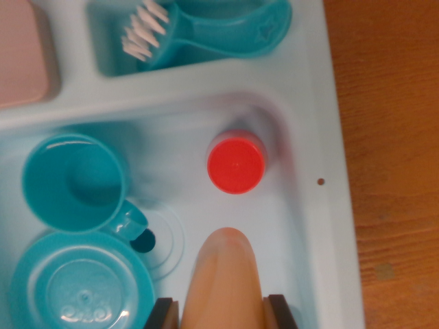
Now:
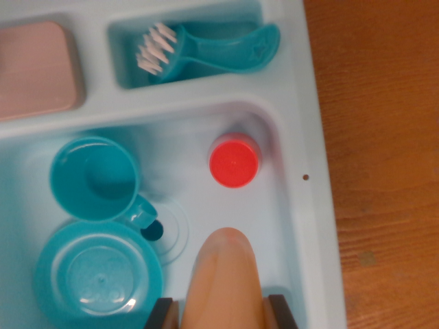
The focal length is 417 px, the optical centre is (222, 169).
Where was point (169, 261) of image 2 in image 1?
[162, 276]
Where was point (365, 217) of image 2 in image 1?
[383, 225]
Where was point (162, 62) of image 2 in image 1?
[152, 45]
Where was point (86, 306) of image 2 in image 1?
[68, 326]
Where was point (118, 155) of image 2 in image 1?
[103, 156]
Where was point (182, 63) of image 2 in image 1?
[175, 46]
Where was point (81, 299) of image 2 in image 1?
[62, 318]
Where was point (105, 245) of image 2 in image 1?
[89, 258]
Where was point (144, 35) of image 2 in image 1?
[131, 14]
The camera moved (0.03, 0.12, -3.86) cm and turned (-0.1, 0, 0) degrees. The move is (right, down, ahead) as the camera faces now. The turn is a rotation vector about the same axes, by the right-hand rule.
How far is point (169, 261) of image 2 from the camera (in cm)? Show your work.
In image 1: (162, 276)
Lens distortion: small
Without the rotation = (162, 276) rotated by (0.1, 0, 0) degrees = (162, 275)
Parallax in y = 275 - 261 = 14 px
Pixels from centre = 275 - 169 = 106 px
Depth = (focal length · move down - pixels from centre · move ahead) / parallax = (417 · 0.12 - 106 · (-3.86)) / 14 = (50.04 - (-409.16)) / 14 = 459.2 / 14 = 32.8 cm
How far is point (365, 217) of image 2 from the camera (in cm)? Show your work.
In image 1: (383, 225)
Lens distortion: small
Without the rotation = (383, 225) rotated by (0.1, 0, 0) degrees = (383, 224)
Parallax in x = 383 - 365 = 18 px
Pixels from centre = 383 - 222 = 161 px
Depth = (focal length · move right - pixels from centre · move ahead) / parallax = (417 · 0.03 - 161 · (-3.86)) / 18 = (12.51 - (-621.46)) / 18 = 633.97 / 18 = 35.2 cm
